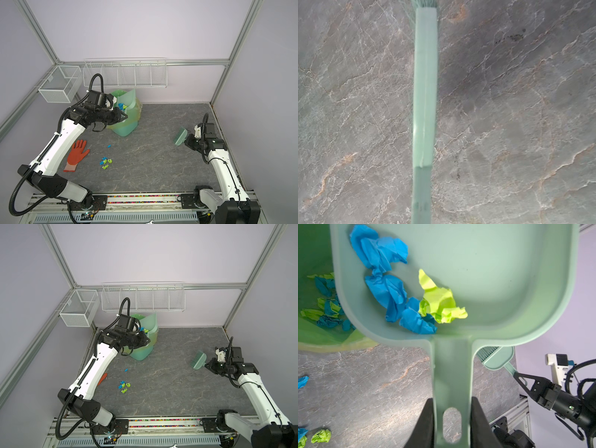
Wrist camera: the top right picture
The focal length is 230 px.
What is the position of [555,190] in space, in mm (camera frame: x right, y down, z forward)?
(96, 67, 214)

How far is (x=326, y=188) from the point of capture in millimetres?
351

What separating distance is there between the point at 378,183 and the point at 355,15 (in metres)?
0.23

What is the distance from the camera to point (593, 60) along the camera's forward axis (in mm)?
209

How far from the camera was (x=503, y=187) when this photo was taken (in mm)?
232

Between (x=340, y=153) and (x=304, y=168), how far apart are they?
107 mm

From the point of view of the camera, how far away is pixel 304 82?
1.260 feet

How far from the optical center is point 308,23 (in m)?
0.38

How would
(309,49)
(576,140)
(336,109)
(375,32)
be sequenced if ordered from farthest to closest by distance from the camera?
(309,49), (336,109), (375,32), (576,140)

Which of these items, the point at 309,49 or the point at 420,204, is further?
the point at 309,49

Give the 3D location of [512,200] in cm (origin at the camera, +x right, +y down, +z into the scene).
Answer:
(6.4, 8.2, 22.8)

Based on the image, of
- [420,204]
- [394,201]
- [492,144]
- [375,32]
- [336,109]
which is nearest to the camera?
[420,204]

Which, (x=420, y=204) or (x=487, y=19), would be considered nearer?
(x=420, y=204)

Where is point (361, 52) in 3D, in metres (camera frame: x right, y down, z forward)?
(-0.122, -0.079, 0.324)

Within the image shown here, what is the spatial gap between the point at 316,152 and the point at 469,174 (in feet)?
0.90

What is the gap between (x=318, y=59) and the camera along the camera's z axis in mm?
368

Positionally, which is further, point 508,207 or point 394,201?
point 394,201

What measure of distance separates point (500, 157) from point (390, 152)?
0.463 feet

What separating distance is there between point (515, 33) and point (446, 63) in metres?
0.07

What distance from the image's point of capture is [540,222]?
21.7 cm

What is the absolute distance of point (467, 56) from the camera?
256 millimetres

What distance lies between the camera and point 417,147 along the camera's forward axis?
0.10 meters

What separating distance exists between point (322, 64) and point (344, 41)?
6.1 cm
